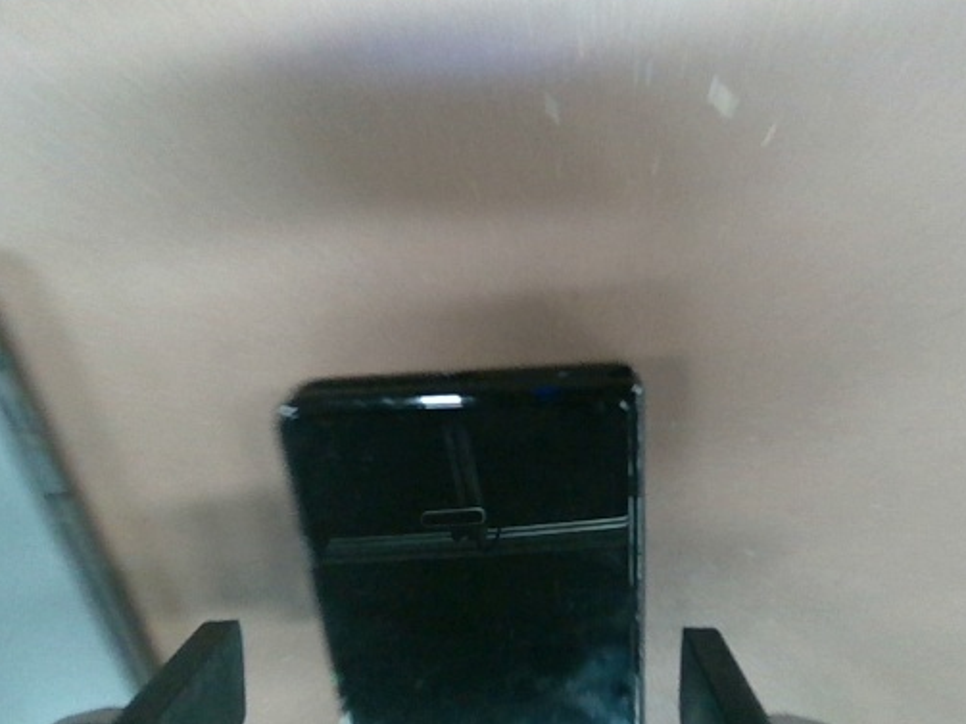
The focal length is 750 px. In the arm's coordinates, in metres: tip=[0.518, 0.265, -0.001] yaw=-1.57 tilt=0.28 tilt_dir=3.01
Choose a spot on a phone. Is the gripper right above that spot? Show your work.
Phone: at (471, 580)
Going straight down, the gripper lands at: (470, 644)
Offset right in the picture ~ 0.002 m
Offset up in the picture ~ 0.025 m
Picture right, in the arm's axes = (cos(yaw), sin(yaw)) = (cos(-1.57), sin(-1.57)) = (0.001, -1.000)
Picture up, in the arm's axes = (-sin(yaw), cos(yaw)) = (1.000, 0.001)
Move = offset right * picture right + offset up * picture up = 0.002 * (0.001, -1.000) + 0.025 * (1.000, 0.001) = (0.025, -0.002) m
New position = tip + move = (0.518, 0.265) + (0.025, -0.002) = (0.543, 0.263) m
Distance to move = sqrt(0.025**2 + (-0.002)**2) = 0.025 m
Lined up (within 0.02 m)? 0.025 >= 0.02, so no
